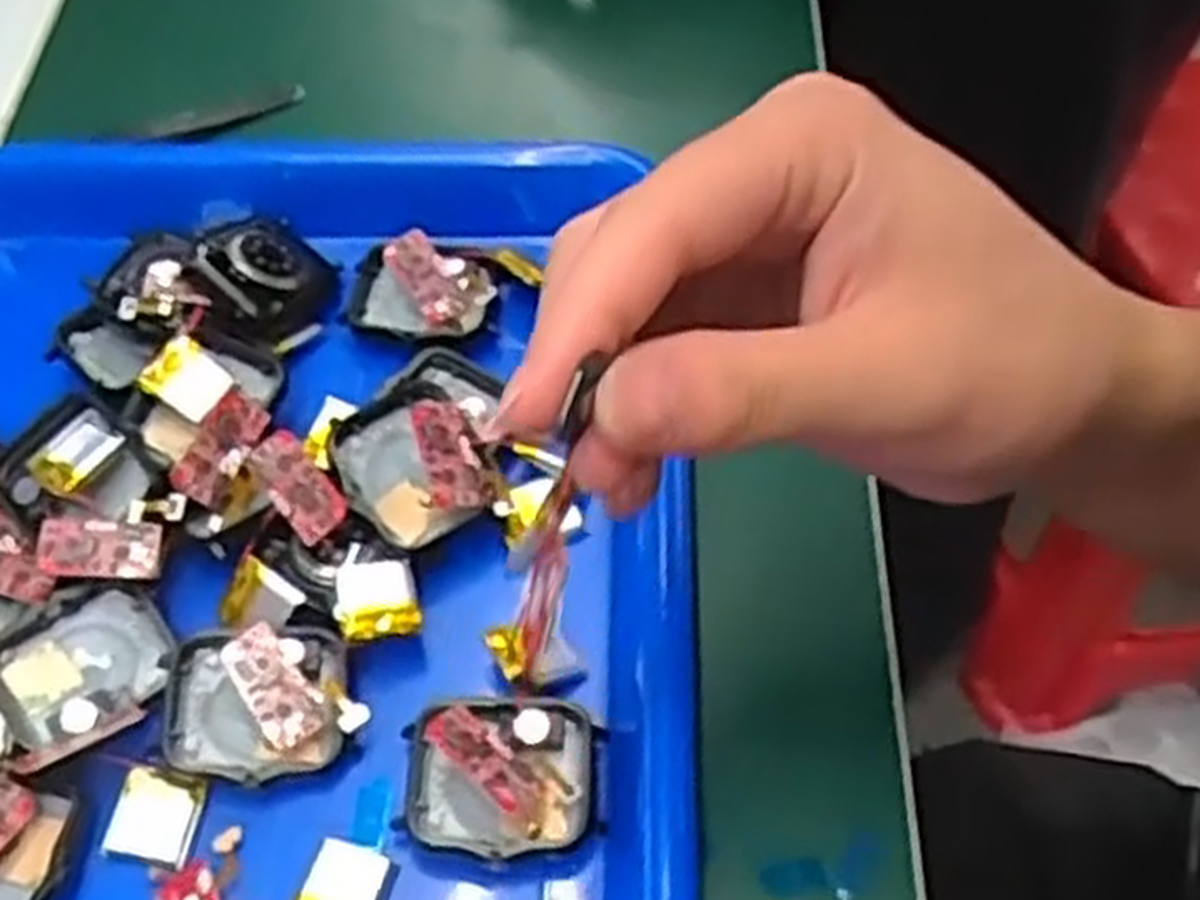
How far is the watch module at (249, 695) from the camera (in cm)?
32.5
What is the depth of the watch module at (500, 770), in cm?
31.4
